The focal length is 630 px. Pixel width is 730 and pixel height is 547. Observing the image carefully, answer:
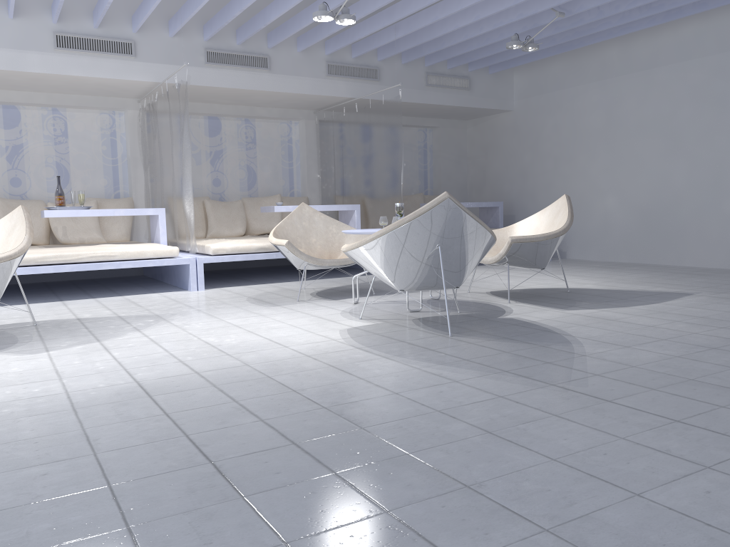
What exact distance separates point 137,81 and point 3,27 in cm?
118

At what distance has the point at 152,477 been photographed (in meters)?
1.62

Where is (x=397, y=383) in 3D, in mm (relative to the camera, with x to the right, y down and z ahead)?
(125, 425, 2440)

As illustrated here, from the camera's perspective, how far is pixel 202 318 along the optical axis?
4.10m

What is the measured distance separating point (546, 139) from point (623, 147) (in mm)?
1190

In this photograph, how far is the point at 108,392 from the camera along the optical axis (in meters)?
2.42

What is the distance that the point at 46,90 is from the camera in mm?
6535

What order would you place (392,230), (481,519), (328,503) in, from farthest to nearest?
1. (392,230)
2. (328,503)
3. (481,519)

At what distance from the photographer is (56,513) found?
4.71 ft

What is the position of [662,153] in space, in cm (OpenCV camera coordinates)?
(323, -130, 686)

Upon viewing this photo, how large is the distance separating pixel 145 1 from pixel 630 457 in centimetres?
557

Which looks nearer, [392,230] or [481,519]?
[481,519]

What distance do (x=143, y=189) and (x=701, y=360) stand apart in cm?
620

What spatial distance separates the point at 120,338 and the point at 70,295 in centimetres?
241

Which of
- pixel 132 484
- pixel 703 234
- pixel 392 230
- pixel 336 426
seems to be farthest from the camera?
pixel 703 234

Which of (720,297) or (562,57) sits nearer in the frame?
(720,297)

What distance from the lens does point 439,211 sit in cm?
329

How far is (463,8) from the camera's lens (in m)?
5.65

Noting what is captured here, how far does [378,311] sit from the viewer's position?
13.8ft

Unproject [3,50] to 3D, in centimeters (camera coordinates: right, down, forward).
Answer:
(-320, -198, 560)

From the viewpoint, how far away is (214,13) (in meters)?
6.53

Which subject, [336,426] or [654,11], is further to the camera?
[654,11]

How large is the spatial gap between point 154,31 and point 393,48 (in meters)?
2.62
